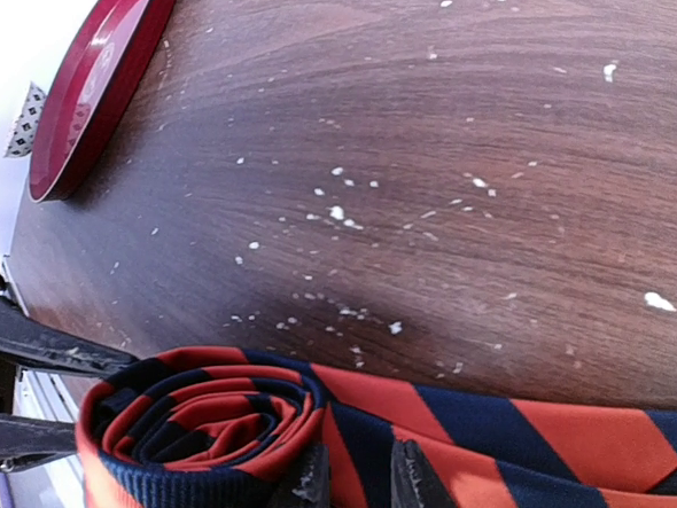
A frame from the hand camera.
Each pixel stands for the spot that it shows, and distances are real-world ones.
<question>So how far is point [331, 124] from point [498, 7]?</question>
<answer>7.7 cm.</answer>
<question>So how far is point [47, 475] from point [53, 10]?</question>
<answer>69.5 cm.</answer>
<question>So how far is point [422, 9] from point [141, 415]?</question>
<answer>16.7 cm.</answer>
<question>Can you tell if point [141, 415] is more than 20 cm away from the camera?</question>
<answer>No.</answer>
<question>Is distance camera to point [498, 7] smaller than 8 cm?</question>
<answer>No.</answer>
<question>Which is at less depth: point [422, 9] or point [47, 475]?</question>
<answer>Point [422, 9].</answer>
